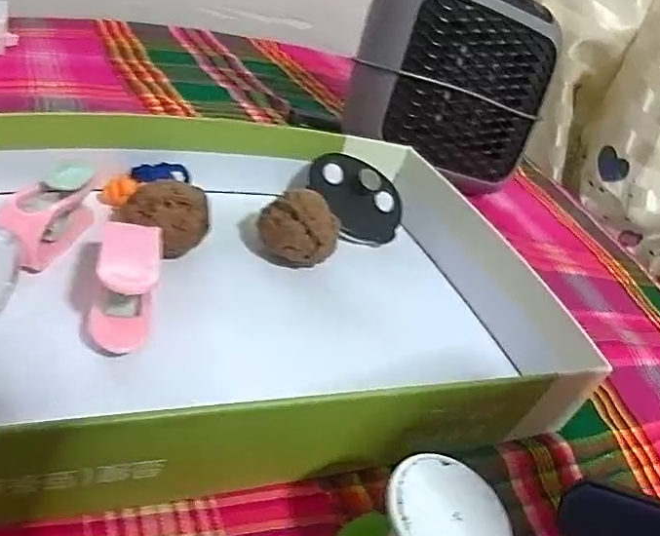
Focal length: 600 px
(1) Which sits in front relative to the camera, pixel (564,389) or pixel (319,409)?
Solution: pixel (319,409)
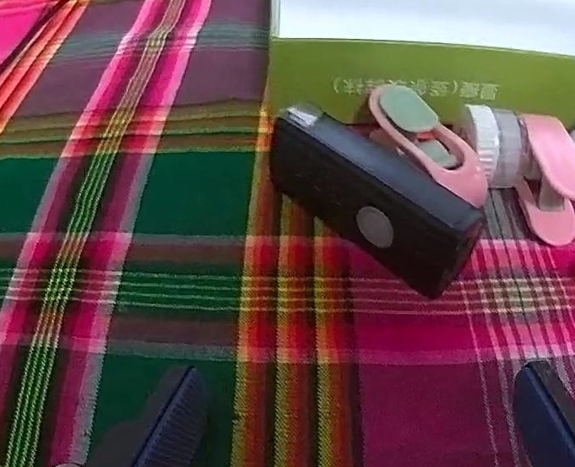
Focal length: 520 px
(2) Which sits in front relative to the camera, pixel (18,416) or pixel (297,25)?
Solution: pixel (18,416)
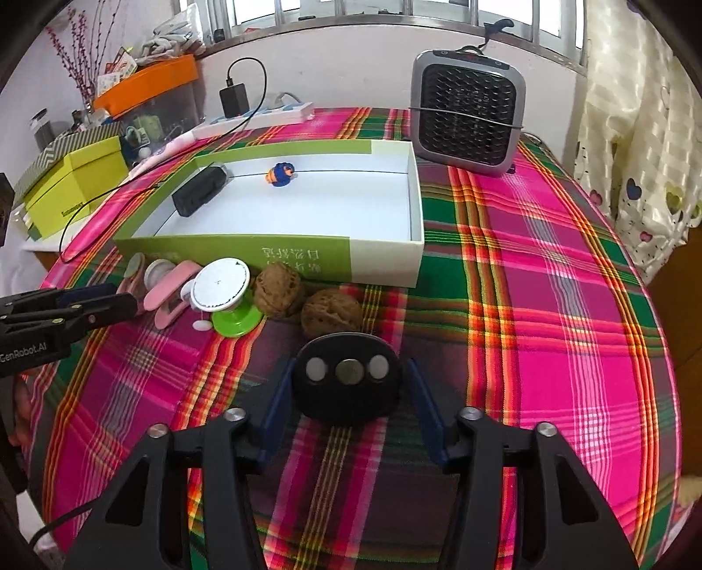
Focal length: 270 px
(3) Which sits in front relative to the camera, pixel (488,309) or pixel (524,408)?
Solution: pixel (524,408)
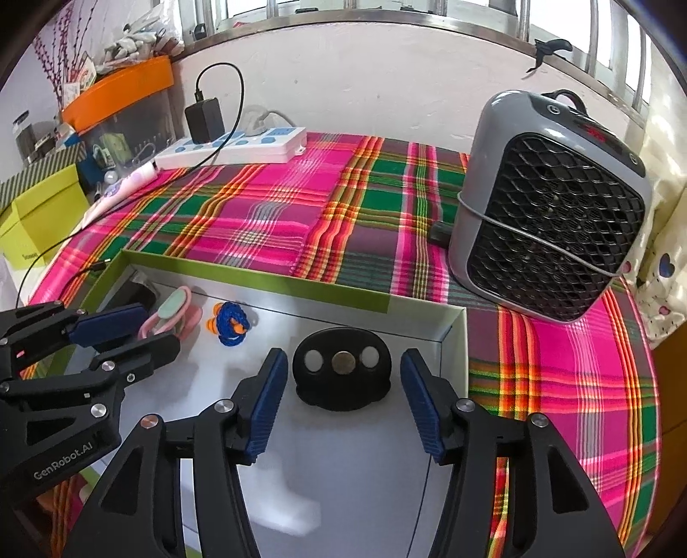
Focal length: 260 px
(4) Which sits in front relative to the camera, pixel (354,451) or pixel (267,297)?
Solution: pixel (354,451)
